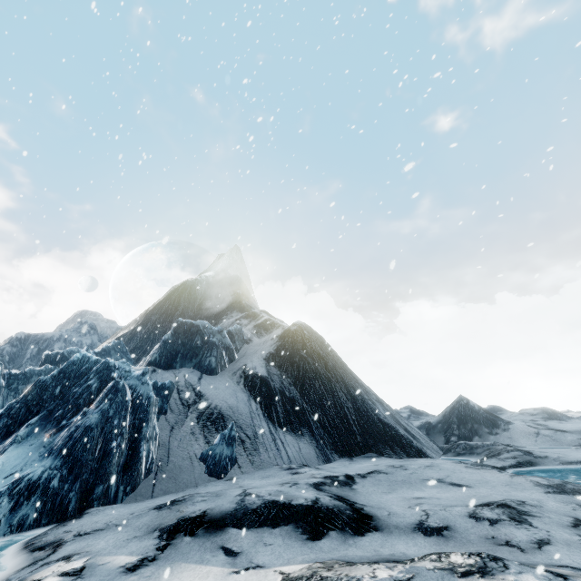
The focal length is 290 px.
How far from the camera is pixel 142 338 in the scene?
34.6 m

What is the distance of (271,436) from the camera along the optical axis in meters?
14.9

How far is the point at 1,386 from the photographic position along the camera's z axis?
66.0ft

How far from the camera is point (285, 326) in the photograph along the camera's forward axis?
2941 centimetres

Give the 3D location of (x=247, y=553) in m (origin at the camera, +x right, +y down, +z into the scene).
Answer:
(-0.79, 4.82, 5.33)

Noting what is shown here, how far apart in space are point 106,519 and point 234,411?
8.40 meters

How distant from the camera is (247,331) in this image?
94.5 feet

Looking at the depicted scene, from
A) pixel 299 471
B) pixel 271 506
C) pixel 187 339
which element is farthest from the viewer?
pixel 187 339

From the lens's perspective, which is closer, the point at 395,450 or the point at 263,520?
the point at 263,520

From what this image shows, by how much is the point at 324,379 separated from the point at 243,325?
41.8 feet

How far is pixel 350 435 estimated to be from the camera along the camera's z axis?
17.3 metres

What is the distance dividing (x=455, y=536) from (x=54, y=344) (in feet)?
253

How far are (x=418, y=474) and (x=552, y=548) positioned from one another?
682cm

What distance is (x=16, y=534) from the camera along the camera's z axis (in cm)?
771

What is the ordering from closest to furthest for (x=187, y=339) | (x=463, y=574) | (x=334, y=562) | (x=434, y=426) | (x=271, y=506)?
(x=463, y=574) → (x=334, y=562) → (x=271, y=506) → (x=187, y=339) → (x=434, y=426)

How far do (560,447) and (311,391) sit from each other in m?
18.3

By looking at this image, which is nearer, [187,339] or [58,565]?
[58,565]

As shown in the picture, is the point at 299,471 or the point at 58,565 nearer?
the point at 58,565

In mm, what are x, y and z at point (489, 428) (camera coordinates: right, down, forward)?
(16859, 11713, 24578)

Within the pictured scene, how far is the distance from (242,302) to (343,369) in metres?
18.3

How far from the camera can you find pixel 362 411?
1927 centimetres

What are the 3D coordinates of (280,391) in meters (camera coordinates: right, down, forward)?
(-0.67, 6.45, 18.52)

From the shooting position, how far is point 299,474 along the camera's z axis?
36.4 ft
